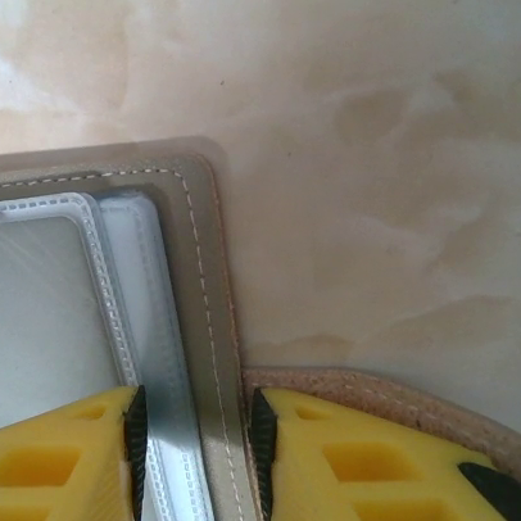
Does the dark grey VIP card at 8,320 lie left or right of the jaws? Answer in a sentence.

That's left.

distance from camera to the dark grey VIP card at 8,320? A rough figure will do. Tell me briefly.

About 4 in from the camera.

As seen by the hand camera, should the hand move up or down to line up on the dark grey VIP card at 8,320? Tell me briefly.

Looks like up.

